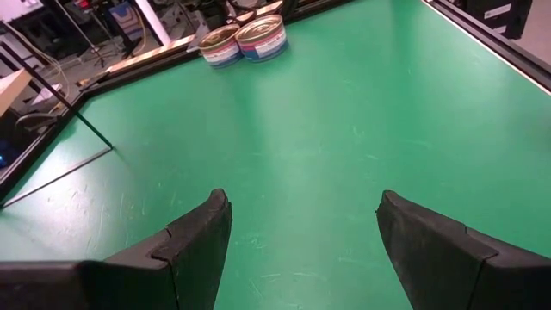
Find the left/right offset of the can near [261, 37] relative to the tips of the gripper.
Answer: 39 mm to the left to line up with the can near [261, 37].
How far in the gripper's pointing direction does the can near [261, 37] lie beyond the fingertips?
Answer: Looks like 393 mm.
